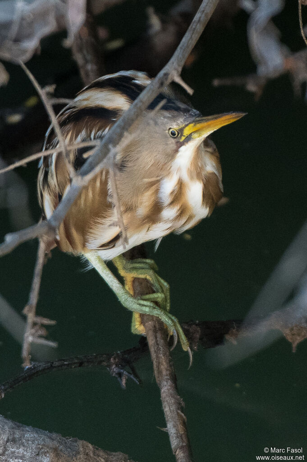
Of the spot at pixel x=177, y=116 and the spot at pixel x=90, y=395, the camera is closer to the spot at pixel x=177, y=116.
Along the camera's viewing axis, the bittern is 17 inches out.
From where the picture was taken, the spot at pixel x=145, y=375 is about 22 inches away.
